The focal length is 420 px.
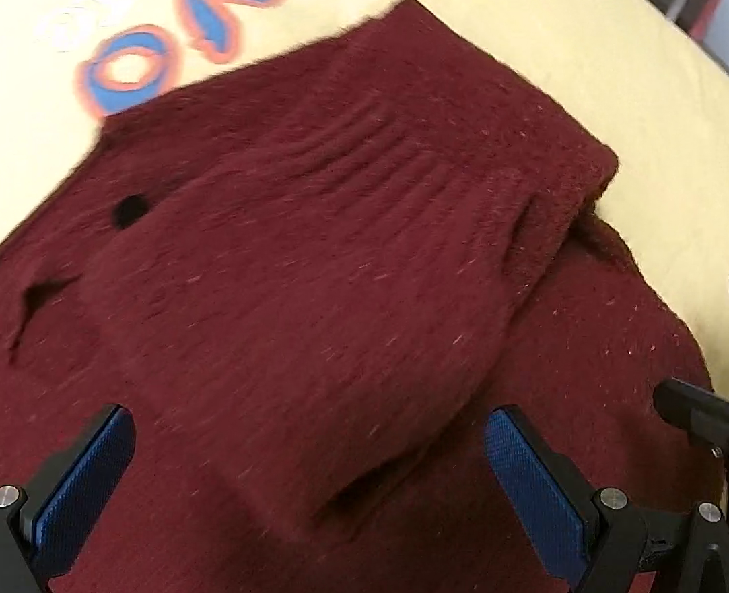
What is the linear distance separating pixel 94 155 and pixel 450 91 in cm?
19.2

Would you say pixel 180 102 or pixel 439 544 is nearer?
pixel 439 544

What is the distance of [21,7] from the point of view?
27.9 centimetres

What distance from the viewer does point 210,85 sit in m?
0.192

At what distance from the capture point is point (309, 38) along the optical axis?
0.218 metres

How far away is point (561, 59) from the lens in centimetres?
22.4

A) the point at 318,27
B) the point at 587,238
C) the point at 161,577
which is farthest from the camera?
the point at 318,27

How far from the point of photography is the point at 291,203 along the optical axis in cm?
16.7

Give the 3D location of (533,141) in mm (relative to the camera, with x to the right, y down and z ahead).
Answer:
(81, -71, 173)

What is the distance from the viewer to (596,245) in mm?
178

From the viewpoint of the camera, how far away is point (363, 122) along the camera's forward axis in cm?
17.7

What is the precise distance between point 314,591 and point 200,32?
326 millimetres

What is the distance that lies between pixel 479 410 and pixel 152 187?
17.9 cm

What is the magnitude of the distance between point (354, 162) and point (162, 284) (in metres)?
0.096

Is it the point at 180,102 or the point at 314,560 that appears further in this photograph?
the point at 180,102

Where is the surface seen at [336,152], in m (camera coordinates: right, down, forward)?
(-0.011, -0.063, 0.173)

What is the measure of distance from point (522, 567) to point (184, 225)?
204 millimetres

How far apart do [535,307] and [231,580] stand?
0.173m

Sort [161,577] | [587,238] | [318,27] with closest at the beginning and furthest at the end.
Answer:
[161,577] < [587,238] < [318,27]

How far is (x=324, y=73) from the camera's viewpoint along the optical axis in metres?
0.186

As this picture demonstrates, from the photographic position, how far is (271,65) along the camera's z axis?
19.5 cm

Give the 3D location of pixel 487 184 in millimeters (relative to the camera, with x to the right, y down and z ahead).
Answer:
(54, -48, 170)
